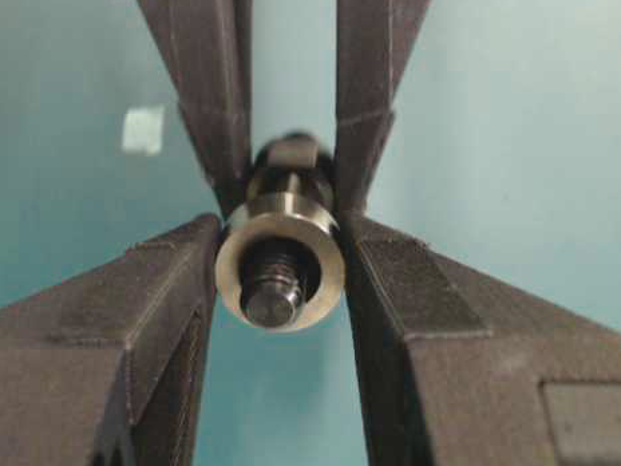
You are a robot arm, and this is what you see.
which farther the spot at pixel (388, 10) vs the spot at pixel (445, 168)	spot at pixel (445, 168)
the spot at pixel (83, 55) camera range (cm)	27.3
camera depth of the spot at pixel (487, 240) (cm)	26.8
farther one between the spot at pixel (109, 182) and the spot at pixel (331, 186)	spot at pixel (109, 182)
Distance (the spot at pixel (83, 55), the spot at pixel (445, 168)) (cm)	12.3
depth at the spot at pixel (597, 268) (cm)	26.9
